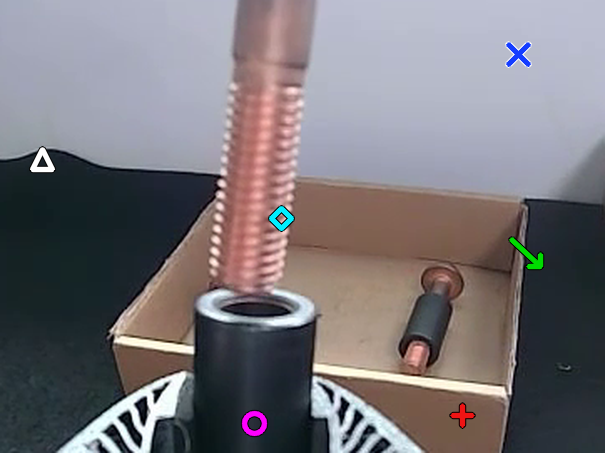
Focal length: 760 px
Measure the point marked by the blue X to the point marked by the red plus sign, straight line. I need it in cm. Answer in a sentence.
From the point marked by the blue X to the point marked by the red plus sign it is 25.8 cm.
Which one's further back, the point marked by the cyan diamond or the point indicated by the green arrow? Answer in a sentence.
In this photo, of the point marked by the cyan diamond and the point indicated by the green arrow, the more distant one is the point indicated by the green arrow.
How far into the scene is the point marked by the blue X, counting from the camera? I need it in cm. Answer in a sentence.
The distance from the camera to the point marked by the blue X is 45.9 cm.
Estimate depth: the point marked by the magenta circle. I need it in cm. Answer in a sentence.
The camera is separated from the point marked by the magenta circle by 11.1 cm.
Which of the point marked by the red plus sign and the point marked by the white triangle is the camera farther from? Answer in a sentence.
Between the point marked by the red plus sign and the point marked by the white triangle, the greater distance from the camera belongs to the point marked by the white triangle.
